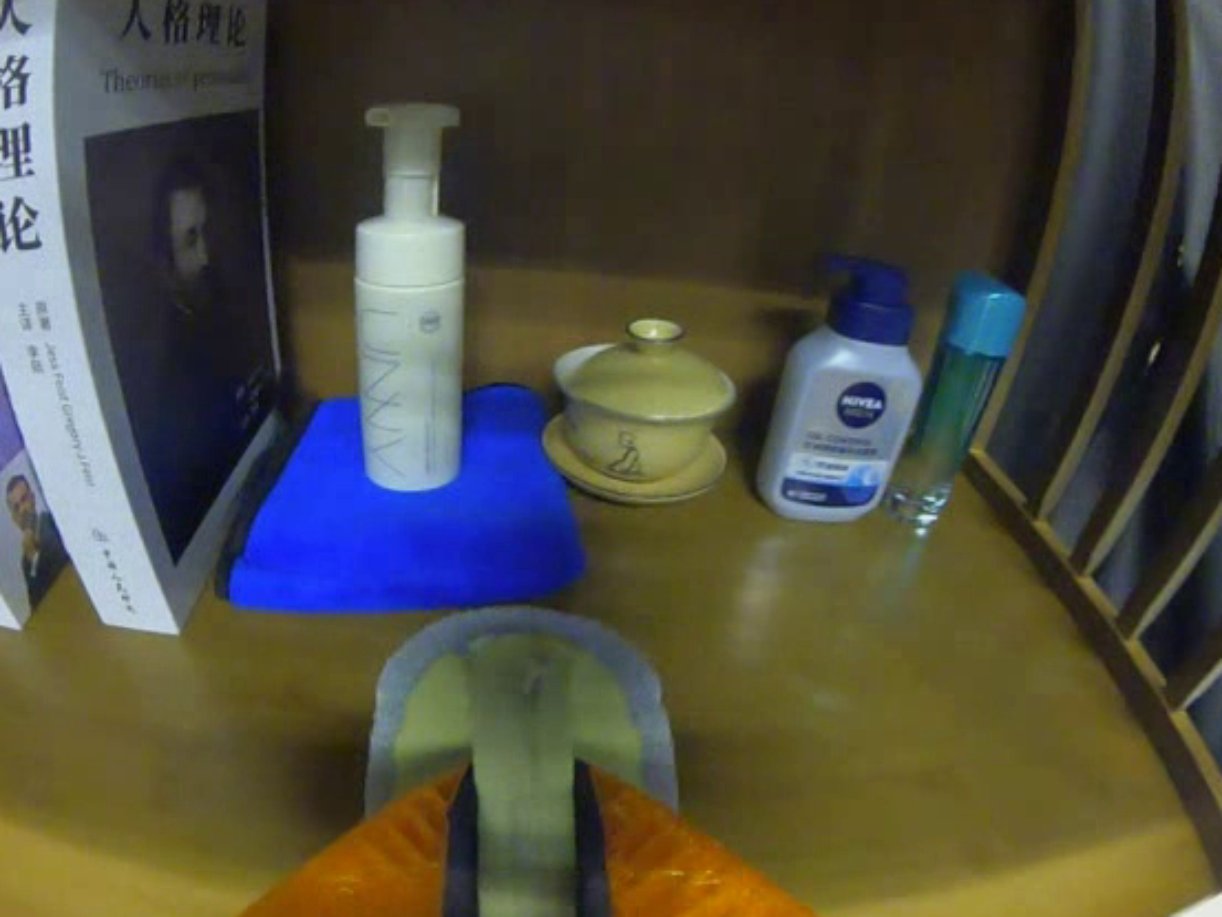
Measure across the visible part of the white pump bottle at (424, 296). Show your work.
Physical size ≈ 4.1 cm
Edge pixels: (354, 296), (465, 296)
Size in the image = 465 - 354 = 111 px
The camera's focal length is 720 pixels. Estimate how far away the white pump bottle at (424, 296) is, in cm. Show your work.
Distance from the camera = focal length × physical size / size in the image = 720 × 4.1 / 111 = 26.6 cm
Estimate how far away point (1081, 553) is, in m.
0.272
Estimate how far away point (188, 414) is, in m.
0.240
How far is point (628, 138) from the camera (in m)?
0.300
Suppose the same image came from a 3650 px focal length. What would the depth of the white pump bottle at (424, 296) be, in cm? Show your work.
Distance from the camera = focal length × physical size / size in the image = 3650 × 4.1 / 111 = 134.8 cm
